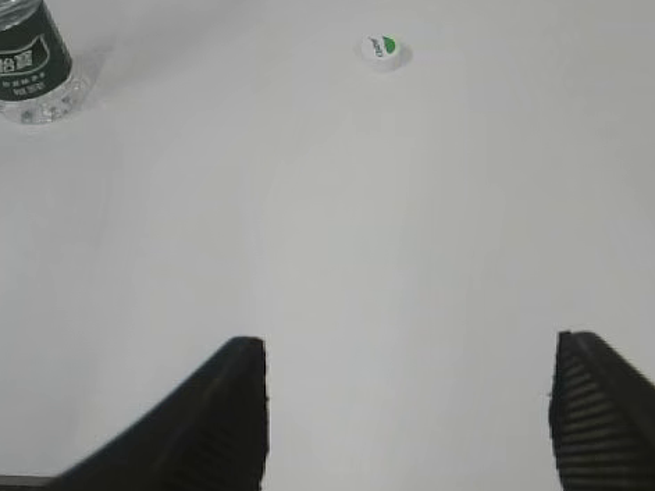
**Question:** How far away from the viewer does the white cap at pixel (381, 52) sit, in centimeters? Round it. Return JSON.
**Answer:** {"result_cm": 55}

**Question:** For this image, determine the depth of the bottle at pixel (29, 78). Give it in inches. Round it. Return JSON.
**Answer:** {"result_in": 17}

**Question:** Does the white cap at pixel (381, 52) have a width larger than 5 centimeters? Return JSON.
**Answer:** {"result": false}

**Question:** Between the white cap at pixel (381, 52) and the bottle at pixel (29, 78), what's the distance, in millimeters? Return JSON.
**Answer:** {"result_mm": 248}

